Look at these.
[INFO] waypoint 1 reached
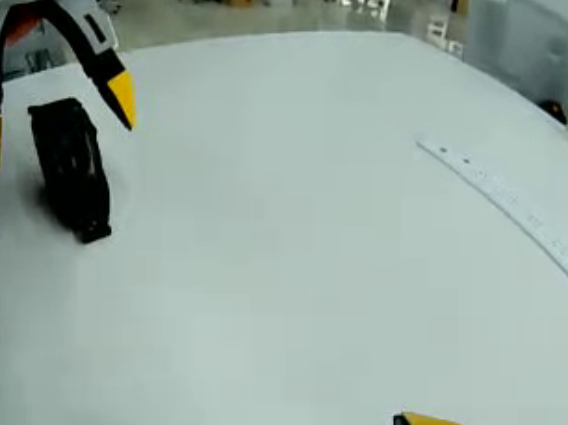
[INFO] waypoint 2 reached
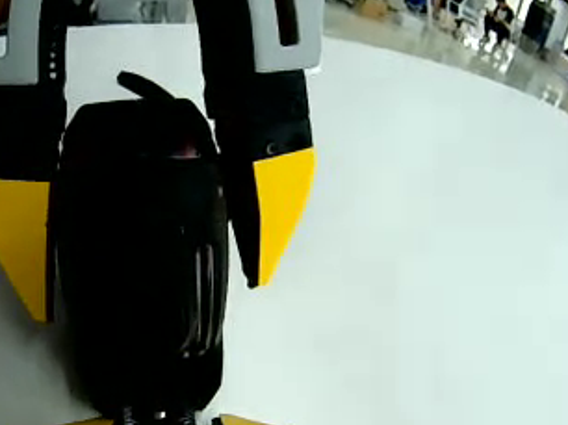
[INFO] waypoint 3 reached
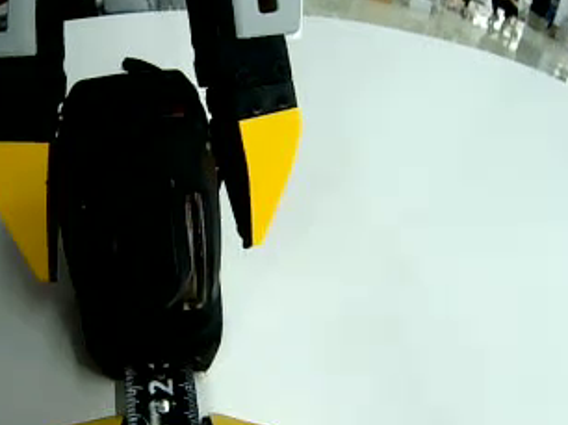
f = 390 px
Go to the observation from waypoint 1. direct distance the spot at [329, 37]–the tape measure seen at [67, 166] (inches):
29
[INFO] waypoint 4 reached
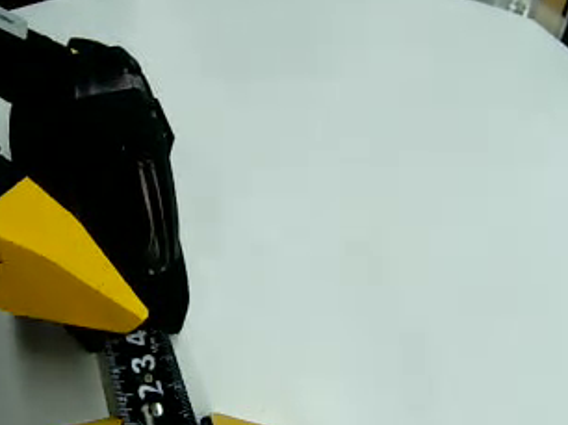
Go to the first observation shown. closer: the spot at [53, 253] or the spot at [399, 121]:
spot at [53, 253]
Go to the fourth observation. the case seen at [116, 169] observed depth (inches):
4
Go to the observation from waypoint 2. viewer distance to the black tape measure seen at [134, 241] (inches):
4
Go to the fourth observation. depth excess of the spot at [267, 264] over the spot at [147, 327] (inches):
2
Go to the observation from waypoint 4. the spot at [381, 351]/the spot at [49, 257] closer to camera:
spot at [49, 257]
